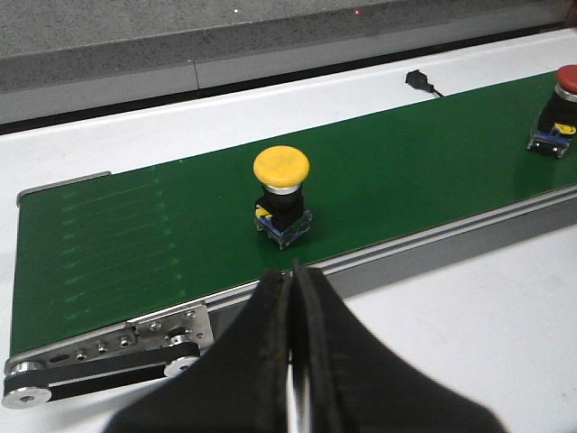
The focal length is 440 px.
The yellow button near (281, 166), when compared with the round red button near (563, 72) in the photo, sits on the left.
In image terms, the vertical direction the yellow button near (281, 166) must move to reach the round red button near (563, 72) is up.
